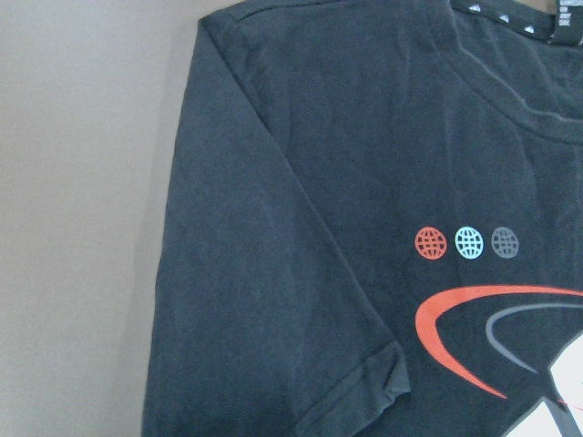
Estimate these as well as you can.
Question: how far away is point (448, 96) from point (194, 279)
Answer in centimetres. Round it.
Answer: 22 cm.

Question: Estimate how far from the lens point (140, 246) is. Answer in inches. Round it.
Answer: 9 in.

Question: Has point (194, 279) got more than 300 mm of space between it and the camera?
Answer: No.

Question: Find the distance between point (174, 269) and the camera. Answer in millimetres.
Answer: 236 mm.

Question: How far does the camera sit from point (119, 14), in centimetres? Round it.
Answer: 27 cm.

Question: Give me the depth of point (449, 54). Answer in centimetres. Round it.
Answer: 32 cm.

